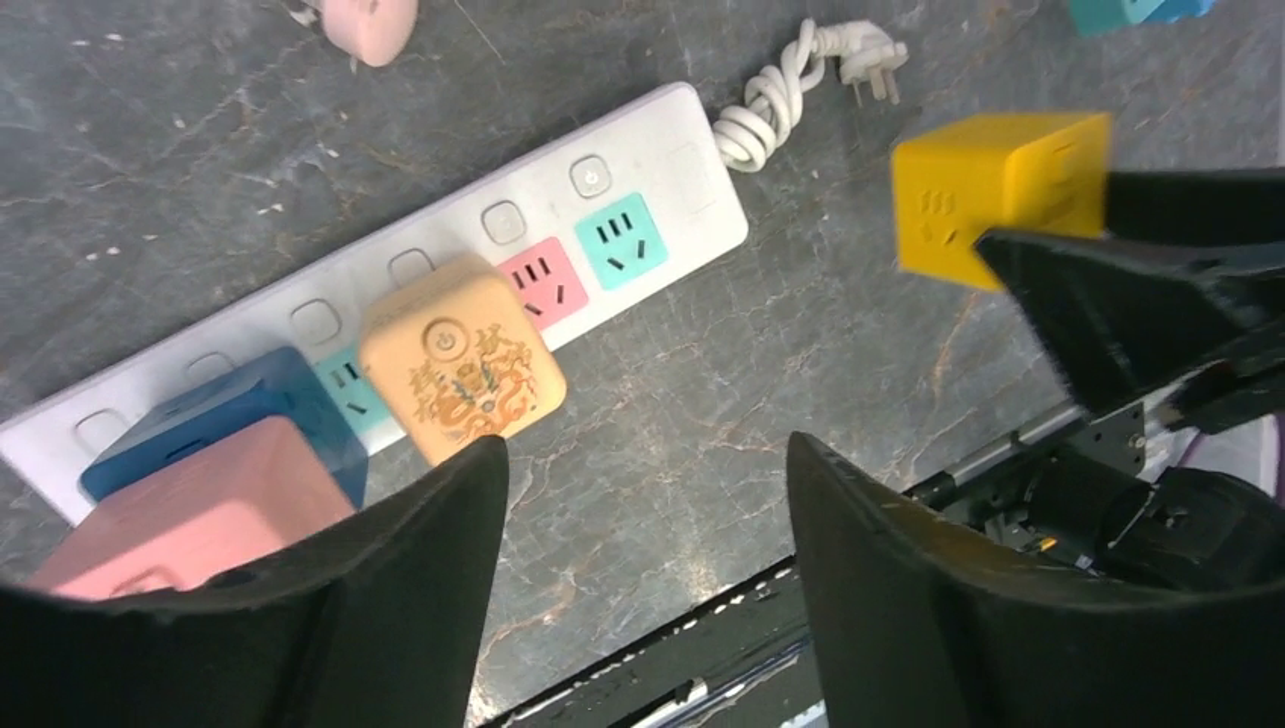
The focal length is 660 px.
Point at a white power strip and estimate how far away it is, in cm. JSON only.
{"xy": [667, 167], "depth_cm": 29.0}
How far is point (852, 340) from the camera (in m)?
0.388
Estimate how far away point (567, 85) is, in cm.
29.6
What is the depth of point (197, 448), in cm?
19.8
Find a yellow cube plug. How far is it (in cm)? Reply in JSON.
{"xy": [993, 190], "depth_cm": 24.9}
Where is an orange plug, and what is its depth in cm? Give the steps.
Pixel: (462, 357)
Edges: (385, 401), (530, 320)
Apparent size = √((530 − 385)² + (401 − 320)²) = 166 px
Actual size ≈ 5.5 cm
Depth = focal length × actual size / apparent size = 660 × 5.5 / 166 = 21.9 cm
